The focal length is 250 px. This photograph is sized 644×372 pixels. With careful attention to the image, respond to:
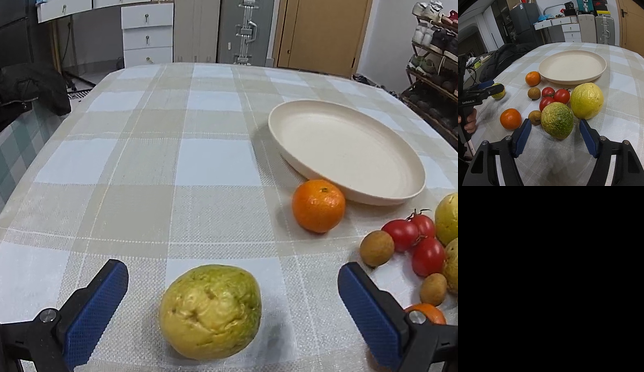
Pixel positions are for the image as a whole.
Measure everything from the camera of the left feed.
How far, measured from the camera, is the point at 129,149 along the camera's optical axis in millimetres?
245

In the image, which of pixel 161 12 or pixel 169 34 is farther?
pixel 169 34

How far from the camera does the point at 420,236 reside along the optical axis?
16.1 centimetres

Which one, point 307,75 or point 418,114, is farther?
point 418,114

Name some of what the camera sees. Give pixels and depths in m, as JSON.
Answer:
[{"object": "small orange mandarin", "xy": [318, 205], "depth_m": 0.167}, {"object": "wrinkled yellow-green round fruit", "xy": [210, 312], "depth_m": 0.093}, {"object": "checked beige-and-white tablecloth", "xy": [198, 162], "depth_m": 0.238}, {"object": "empty round cream plate", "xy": [345, 149], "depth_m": 0.278}]

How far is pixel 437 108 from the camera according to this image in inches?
45.45

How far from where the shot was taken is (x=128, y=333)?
0.385 feet

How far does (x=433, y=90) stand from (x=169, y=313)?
6.478 feet

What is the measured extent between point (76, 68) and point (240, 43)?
141.5cm

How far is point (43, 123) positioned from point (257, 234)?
2.561ft

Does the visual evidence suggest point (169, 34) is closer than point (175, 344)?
No

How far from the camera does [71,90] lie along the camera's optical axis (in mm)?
1480

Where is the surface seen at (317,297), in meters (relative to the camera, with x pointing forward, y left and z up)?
(0.144, -0.057, -0.072)

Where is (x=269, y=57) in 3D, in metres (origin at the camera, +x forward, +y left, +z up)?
(2.036, -0.365, 1.159)

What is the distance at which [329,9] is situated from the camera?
1.715 metres

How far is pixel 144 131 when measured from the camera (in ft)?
0.890

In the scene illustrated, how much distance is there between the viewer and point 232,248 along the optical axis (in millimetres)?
170

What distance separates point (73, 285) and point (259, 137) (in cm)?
23.6
